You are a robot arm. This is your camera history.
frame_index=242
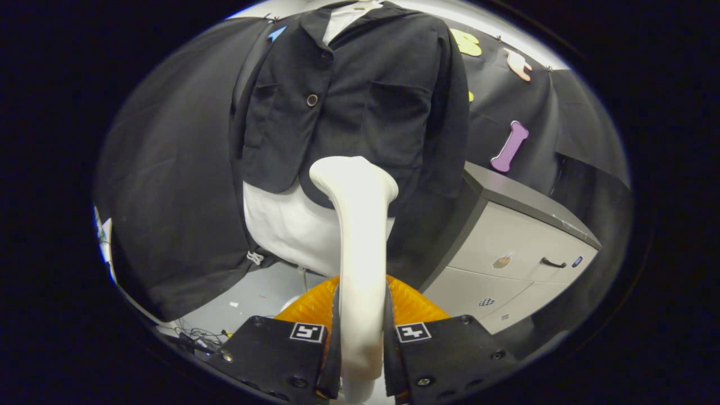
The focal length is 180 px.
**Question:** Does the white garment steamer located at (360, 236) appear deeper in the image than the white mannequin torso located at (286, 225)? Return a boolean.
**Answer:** false

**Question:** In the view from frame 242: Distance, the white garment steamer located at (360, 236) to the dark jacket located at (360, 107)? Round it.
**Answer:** around 22 centimetres

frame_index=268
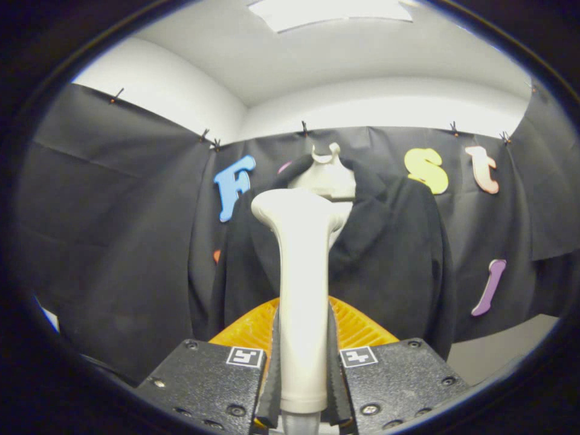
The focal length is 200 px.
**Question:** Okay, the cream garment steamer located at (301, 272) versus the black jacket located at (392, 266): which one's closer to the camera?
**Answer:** the cream garment steamer

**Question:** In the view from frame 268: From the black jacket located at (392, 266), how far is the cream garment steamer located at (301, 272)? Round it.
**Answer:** around 18 centimetres

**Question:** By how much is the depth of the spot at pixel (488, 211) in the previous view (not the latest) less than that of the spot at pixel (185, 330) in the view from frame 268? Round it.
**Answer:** 50 centimetres

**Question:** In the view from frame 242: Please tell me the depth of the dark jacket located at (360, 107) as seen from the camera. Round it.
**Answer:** around 23 centimetres

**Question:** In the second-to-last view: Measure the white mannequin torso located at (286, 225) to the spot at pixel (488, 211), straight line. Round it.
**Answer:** around 37 centimetres

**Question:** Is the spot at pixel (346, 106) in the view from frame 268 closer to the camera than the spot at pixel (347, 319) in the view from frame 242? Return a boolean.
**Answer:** false

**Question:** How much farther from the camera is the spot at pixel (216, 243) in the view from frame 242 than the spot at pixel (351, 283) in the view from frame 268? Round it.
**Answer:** 61 centimetres

